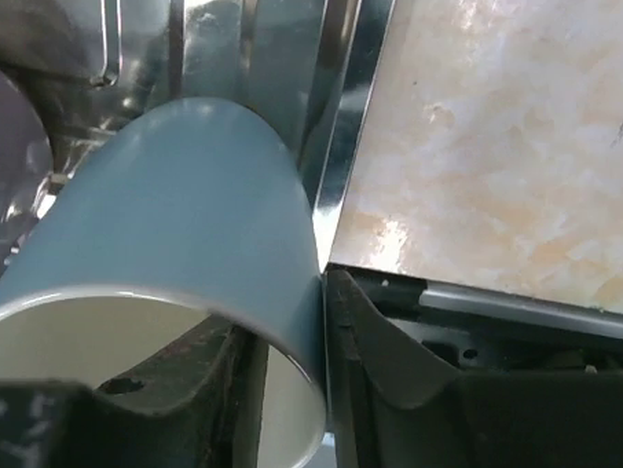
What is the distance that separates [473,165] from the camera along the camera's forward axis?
0.19 m

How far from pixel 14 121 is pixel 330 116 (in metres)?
0.10

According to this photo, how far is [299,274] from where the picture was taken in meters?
0.12

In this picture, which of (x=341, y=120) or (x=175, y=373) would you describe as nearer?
(x=175, y=373)

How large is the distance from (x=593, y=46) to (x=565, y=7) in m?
0.02

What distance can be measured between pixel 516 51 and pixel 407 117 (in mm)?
40

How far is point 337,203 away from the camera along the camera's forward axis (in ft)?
0.66

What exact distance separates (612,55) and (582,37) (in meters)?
0.01

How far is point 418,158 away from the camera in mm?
194

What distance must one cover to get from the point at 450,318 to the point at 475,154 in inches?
3.11

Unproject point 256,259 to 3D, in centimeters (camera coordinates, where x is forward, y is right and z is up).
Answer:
(10.6, -1.1, -0.5)

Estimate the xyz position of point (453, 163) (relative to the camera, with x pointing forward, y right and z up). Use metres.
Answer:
(0.194, 0.051, 0.026)

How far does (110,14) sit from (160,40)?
0.056 ft

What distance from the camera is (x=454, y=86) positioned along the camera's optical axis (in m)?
0.17

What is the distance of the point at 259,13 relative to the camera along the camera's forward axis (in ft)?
0.54

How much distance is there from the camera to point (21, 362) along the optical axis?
0.13m

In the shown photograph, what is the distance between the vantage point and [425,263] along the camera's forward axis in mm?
224

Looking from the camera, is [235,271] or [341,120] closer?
[235,271]

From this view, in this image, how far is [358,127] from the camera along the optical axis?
0.18 metres

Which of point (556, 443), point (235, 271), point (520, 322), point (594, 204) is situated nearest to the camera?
point (556, 443)

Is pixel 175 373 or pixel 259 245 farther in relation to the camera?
pixel 259 245

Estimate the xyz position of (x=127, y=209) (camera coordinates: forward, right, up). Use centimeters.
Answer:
(10.3, -3.5, 0.5)

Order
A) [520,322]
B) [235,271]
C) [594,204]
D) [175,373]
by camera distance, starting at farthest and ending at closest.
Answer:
1. [520,322]
2. [594,204]
3. [235,271]
4. [175,373]
